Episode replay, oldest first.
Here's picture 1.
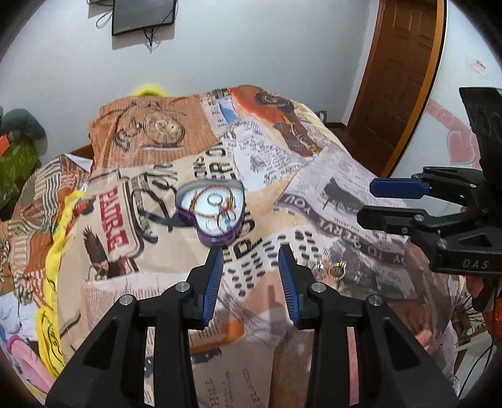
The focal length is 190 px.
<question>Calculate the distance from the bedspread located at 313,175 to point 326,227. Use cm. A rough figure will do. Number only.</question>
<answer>11</answer>
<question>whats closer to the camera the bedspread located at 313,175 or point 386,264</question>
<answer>point 386,264</answer>
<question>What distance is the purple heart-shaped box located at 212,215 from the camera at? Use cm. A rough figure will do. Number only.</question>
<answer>25</answer>
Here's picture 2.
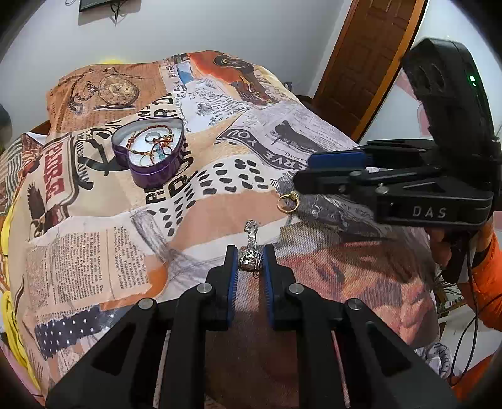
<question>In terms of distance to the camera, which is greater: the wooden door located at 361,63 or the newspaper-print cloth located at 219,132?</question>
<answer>wooden door</answer>
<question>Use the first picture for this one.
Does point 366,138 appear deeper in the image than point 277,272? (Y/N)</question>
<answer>Y</answer>
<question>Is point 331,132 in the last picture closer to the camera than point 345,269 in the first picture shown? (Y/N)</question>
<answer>N</answer>
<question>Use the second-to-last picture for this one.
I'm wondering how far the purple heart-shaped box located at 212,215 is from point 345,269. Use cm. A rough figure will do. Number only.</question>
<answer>18</answer>
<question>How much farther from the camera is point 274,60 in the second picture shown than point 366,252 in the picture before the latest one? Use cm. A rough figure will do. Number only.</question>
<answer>122</answer>
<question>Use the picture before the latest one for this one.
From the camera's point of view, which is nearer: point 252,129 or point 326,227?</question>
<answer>point 326,227</answer>
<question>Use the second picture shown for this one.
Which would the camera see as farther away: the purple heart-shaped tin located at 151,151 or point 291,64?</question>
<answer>point 291,64</answer>
